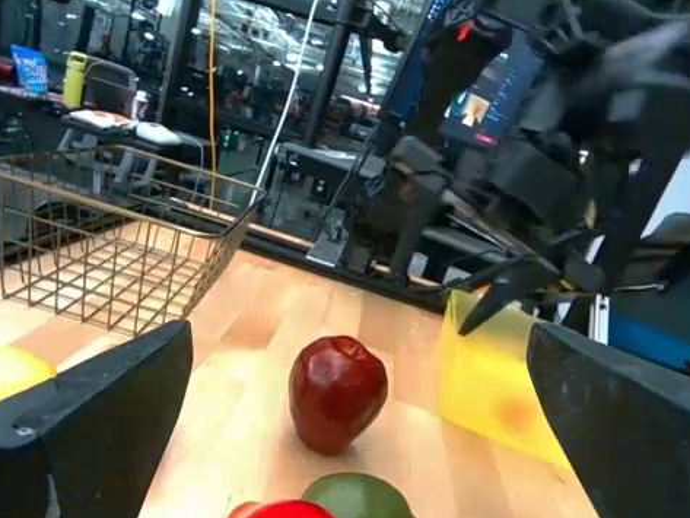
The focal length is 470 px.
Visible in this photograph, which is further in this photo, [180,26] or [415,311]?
[180,26]

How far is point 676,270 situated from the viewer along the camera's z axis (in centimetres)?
124.4

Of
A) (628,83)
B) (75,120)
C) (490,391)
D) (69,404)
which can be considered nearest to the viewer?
(69,404)

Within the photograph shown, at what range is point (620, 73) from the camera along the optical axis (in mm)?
310

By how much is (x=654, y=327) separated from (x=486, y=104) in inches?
28.40

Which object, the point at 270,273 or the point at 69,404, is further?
the point at 270,273

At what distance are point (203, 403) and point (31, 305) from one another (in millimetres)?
201

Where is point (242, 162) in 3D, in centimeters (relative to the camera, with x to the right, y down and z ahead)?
(-80.2, -75.2, 365.7)

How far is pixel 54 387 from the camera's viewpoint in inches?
2.75

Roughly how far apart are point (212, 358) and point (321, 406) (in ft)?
0.470

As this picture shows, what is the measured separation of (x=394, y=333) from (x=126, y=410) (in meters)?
0.571

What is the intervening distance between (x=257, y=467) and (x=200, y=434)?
0.049 m

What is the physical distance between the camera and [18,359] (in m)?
0.280

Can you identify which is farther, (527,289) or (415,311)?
(415,311)

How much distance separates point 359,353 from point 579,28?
289 mm

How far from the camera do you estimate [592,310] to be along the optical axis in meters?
0.736

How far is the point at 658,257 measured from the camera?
1.265 m

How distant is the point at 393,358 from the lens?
0.560 m

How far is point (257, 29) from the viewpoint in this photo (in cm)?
338.3

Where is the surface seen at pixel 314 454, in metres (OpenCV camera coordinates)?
(-0.023, 0.148, 0.354)

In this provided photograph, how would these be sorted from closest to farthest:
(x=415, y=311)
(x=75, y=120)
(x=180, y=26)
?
(x=415, y=311) < (x=75, y=120) < (x=180, y=26)

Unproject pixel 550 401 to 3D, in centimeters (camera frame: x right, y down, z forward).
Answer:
(4.2, 2.9, 9.8)

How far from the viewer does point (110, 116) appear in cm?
206.4
